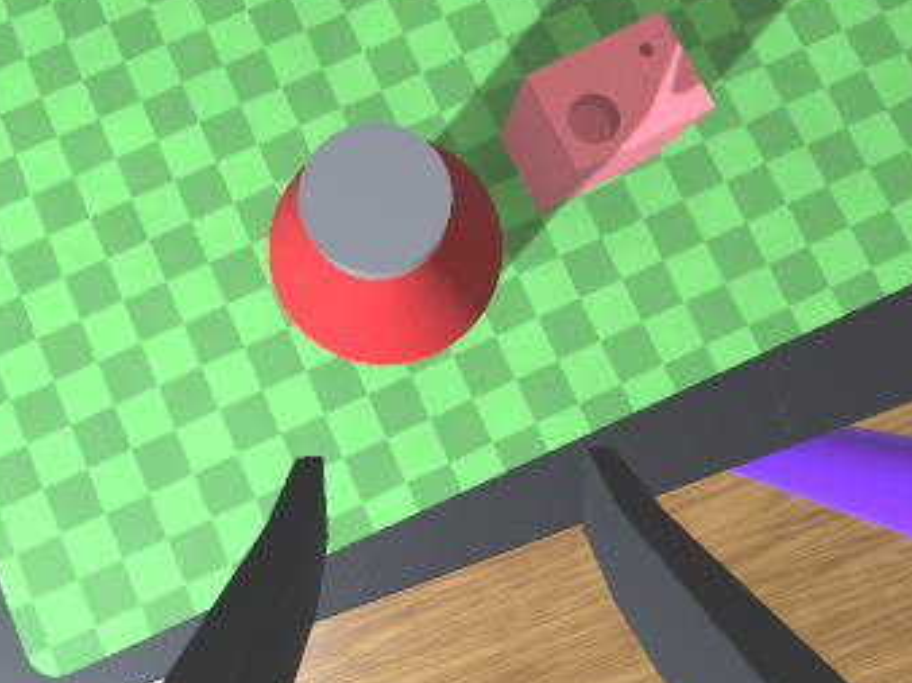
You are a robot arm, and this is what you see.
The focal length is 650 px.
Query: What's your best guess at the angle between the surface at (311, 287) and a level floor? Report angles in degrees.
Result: 62°.
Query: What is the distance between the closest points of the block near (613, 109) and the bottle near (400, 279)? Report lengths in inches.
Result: 2.0 in.
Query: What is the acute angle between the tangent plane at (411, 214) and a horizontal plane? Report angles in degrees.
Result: 0°.
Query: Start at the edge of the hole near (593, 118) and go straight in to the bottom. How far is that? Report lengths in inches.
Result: 0.5 in.
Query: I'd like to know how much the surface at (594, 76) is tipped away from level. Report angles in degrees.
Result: 0°.
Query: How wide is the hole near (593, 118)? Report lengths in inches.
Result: 0.8 in.
